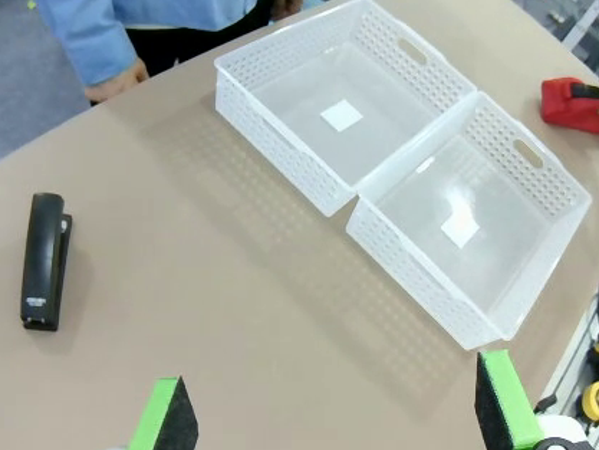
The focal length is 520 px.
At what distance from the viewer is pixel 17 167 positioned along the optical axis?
498 mm

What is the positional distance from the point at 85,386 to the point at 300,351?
205mm

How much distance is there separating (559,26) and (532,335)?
9.172ft

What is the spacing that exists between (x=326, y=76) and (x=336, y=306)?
1.089 ft

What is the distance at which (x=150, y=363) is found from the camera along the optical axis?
0.444 metres

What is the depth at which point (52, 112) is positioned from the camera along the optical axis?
160.5cm

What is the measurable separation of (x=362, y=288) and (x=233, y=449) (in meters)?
0.216

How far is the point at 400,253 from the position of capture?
1.721 feet

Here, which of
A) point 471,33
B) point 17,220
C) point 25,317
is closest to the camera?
point 25,317

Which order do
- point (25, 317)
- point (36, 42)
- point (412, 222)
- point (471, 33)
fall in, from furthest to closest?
point (36, 42) > point (471, 33) > point (412, 222) > point (25, 317)

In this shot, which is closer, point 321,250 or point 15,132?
point 321,250

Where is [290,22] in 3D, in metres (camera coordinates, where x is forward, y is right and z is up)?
(0.737, -0.012, 0.302)

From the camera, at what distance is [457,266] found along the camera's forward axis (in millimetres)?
596

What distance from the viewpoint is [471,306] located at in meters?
0.485

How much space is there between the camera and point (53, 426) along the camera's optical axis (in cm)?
39.0

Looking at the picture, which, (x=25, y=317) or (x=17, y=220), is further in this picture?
(x=17, y=220)

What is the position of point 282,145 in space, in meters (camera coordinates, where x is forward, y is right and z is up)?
(0.555, -0.018, 0.085)

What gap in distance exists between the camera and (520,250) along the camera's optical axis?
64.0cm

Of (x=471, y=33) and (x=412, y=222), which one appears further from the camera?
(x=471, y=33)

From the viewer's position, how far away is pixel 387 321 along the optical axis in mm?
534

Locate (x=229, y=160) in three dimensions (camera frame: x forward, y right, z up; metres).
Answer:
(0.579, -0.079, 0.073)

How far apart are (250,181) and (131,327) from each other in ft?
0.686

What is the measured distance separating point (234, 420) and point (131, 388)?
0.316ft
